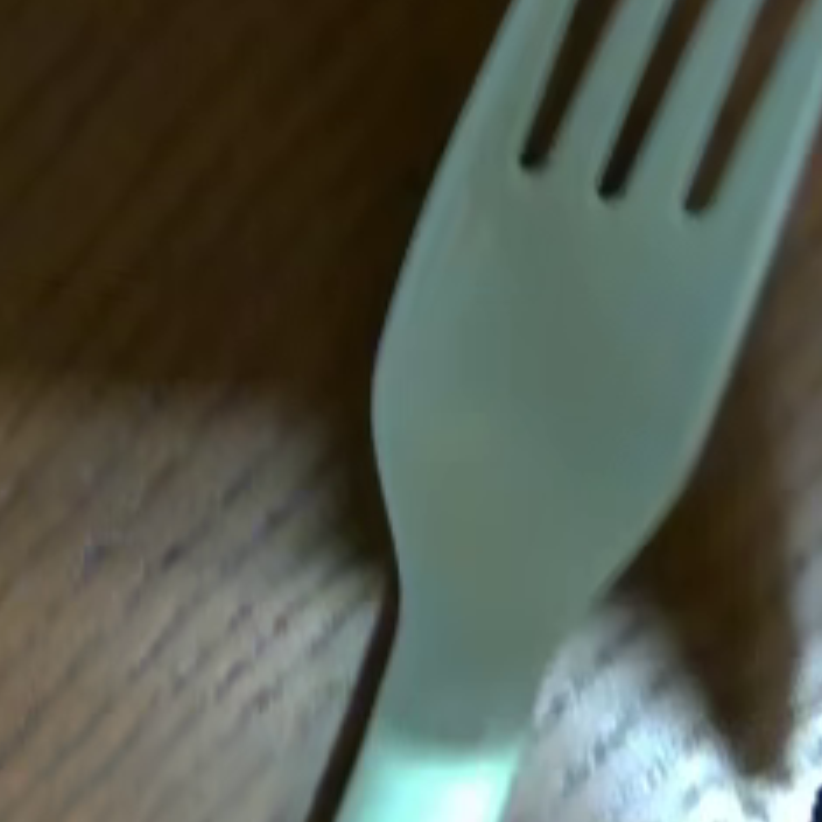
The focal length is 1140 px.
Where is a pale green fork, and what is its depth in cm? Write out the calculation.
Pixel: (578, 295)
Edge pixels: (376, 406), (666, 508)
Apparent size = √((666 − 376)² + (508 − 406)²) = 307 px
True size ≈ 2.6 cm
Depth = focal length × true size ÷ apparent size = 1140 × 2.6 ÷ 307 = 9.7 cm
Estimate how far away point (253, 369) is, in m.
0.09
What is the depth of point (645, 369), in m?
0.09
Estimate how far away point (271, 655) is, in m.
0.10
